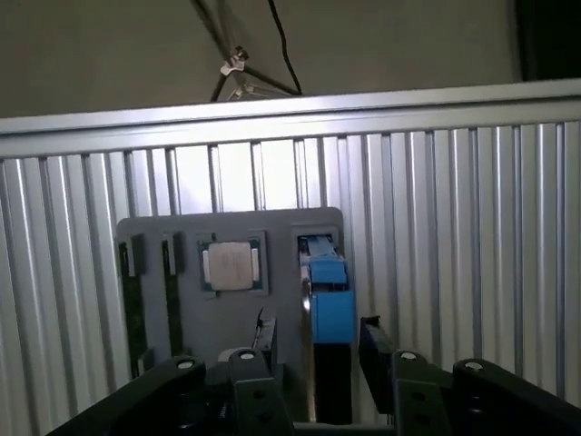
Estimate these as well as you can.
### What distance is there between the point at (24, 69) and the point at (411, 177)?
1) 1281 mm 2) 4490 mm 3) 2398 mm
1)

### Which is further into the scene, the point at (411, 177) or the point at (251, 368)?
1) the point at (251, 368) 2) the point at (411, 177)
2)

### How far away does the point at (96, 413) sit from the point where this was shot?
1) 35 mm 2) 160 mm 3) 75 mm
3)

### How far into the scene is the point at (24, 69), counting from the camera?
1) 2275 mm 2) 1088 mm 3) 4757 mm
2)

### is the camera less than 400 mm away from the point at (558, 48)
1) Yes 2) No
2)

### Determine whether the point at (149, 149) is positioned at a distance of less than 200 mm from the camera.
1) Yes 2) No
2)

